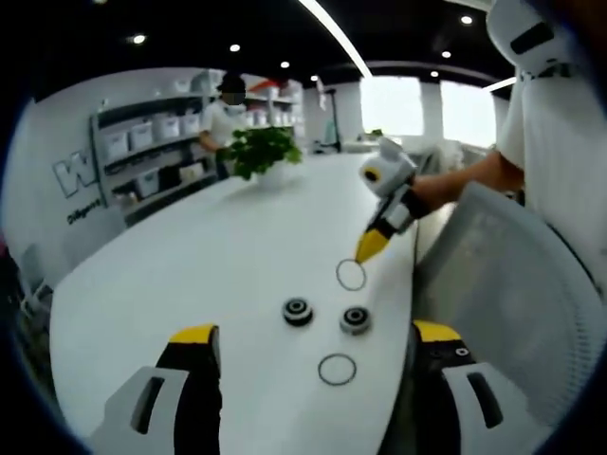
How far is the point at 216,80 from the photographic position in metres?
2.02

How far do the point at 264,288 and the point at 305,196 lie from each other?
47.9 centimetres

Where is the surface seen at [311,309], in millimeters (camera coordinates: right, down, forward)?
(3, 109, 271)

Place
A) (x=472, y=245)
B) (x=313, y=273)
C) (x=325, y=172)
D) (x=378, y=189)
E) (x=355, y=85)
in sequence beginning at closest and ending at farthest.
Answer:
(x=472, y=245) → (x=378, y=189) → (x=313, y=273) → (x=325, y=172) → (x=355, y=85)

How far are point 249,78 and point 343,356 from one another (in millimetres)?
4337

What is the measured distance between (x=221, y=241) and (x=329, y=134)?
1.84 meters

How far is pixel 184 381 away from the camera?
4.9 centimetres

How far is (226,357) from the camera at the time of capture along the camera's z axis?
0.21 m

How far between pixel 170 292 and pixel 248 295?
0.615ft

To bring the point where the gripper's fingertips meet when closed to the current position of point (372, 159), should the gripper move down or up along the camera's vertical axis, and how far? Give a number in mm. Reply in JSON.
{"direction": "up", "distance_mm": 167}

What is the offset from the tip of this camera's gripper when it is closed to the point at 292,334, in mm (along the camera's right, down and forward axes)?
(-27, 80, 134)

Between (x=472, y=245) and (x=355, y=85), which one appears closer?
(x=472, y=245)

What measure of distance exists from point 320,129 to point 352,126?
84.1 cm

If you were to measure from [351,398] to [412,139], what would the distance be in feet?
17.20

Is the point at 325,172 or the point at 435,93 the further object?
the point at 435,93

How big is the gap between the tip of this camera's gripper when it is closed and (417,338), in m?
0.06

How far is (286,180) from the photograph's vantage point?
101.6 centimetres

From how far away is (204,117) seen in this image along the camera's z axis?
1254 mm

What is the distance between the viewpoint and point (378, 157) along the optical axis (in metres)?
0.27

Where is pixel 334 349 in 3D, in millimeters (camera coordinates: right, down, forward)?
(31, 147, 223)

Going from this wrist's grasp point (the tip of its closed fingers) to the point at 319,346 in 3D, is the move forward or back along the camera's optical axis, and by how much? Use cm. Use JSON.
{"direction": "forward", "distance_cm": 11.4}

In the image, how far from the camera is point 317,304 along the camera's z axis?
293 millimetres

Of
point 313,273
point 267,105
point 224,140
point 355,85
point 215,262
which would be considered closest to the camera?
point 313,273

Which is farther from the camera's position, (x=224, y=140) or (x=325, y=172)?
(x=224, y=140)

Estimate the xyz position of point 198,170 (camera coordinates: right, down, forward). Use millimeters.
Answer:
(-1455, -819, 2273)

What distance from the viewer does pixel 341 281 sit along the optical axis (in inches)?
13.14

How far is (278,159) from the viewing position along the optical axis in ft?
2.71
